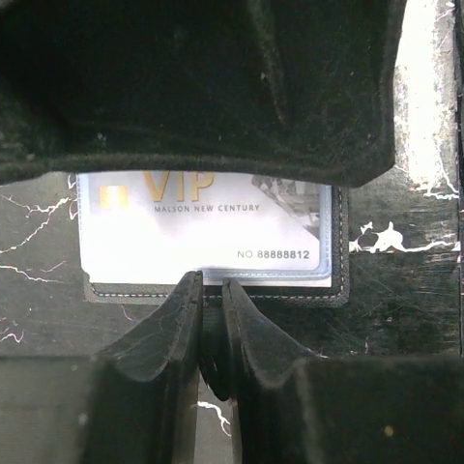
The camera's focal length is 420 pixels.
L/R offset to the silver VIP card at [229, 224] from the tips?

Right: 7 millimetres

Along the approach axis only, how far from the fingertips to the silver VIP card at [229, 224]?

Approx. 16 millimetres

